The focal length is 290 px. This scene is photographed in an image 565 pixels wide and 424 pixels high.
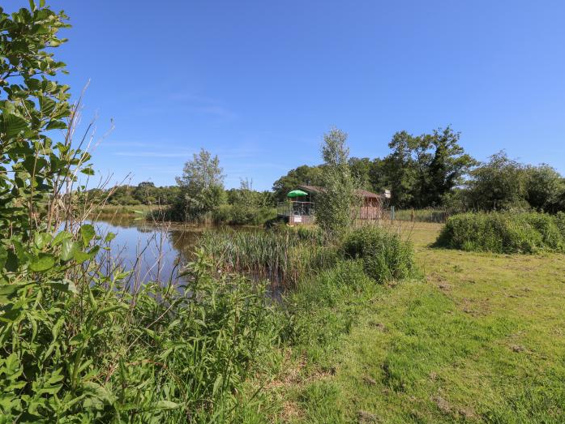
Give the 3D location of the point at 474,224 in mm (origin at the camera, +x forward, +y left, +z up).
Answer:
(10766, -7127, -449)

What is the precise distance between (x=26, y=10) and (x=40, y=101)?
407 millimetres

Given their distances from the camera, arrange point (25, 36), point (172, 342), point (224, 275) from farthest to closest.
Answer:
point (224, 275), point (172, 342), point (25, 36)

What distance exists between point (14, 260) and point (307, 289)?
569cm

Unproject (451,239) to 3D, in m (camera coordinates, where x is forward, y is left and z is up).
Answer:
(11.48, -6.67, -1.09)

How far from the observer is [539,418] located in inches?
98.8

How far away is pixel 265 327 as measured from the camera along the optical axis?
3.65 metres

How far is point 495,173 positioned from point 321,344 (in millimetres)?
28171

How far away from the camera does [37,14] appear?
1363mm

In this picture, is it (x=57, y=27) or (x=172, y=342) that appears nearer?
(x=57, y=27)

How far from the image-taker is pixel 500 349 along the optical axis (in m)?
3.73

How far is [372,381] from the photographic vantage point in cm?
318

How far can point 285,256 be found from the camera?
9.13 metres

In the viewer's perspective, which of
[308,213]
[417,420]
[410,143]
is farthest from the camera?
[410,143]

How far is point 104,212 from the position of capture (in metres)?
3.65

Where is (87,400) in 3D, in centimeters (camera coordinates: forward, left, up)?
(154, 103, -100)

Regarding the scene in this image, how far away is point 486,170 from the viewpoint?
25.8 metres

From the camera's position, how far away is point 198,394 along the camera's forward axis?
239cm

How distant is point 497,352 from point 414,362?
3.72 feet

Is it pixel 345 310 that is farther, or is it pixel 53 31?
pixel 345 310

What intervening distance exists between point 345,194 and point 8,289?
12.5 meters

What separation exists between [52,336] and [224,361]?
1.36 m

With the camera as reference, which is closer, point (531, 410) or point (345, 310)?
point (531, 410)
